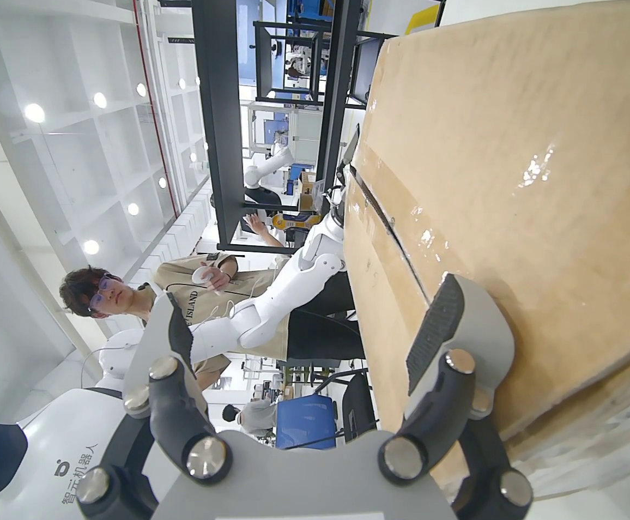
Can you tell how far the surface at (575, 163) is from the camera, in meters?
0.060 meters.
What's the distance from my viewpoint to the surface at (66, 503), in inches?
11.6 inches.
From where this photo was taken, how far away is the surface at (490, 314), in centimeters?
7.5 centimeters.
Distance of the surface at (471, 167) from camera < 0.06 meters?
No.
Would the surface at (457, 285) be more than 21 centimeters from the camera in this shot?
No.
